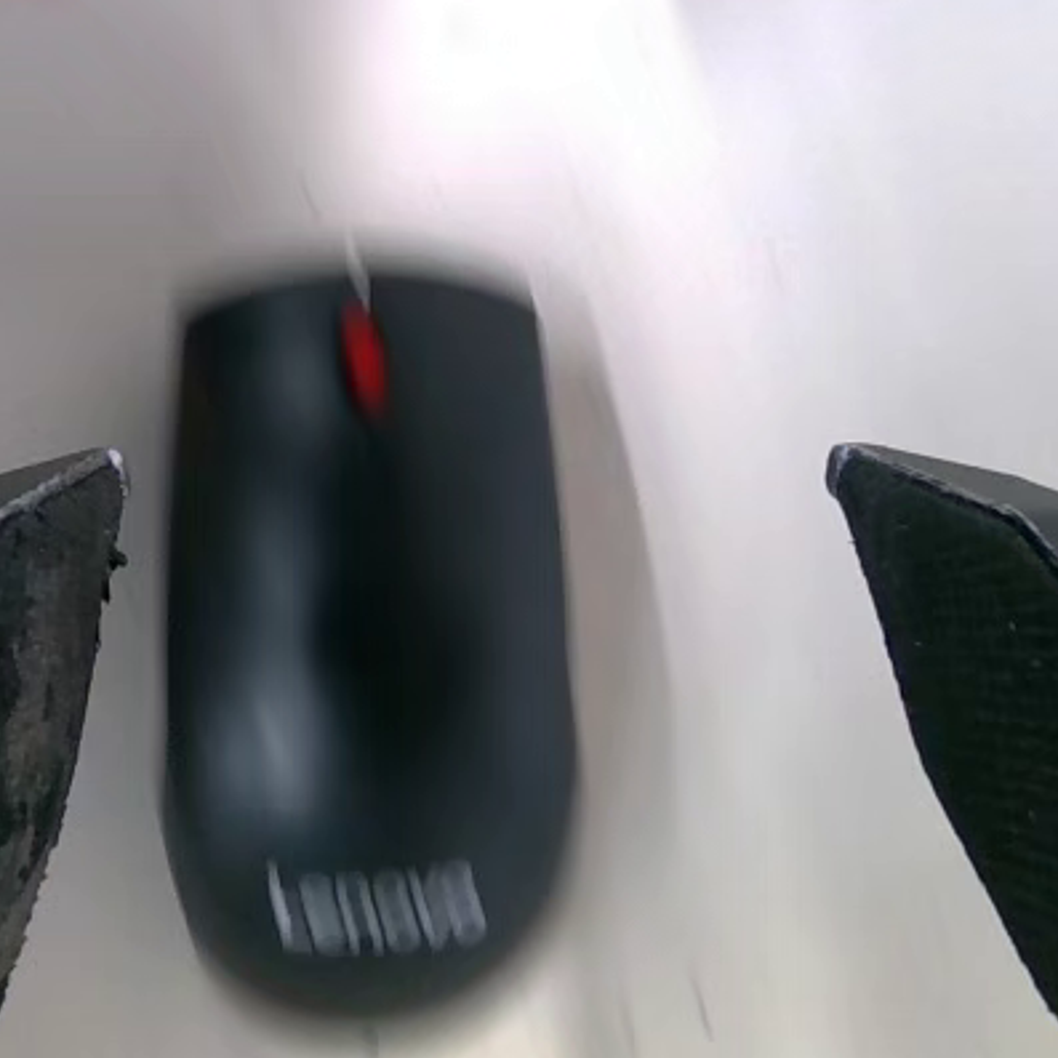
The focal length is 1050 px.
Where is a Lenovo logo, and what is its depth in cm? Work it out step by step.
Pixel: (398, 910)
Opposite edges: (273, 910), (481, 907)
Size in the image = sqrt((481 - 273)**2 + (910 - 907)**2) = 208 px
Physical size ~ 2.7 cm
Depth = focal length * physical size / size in the image = 1050 * 2.7 / 208 = 13.6 cm
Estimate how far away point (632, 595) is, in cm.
17.0
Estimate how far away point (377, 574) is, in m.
0.144
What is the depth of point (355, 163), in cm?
19.4
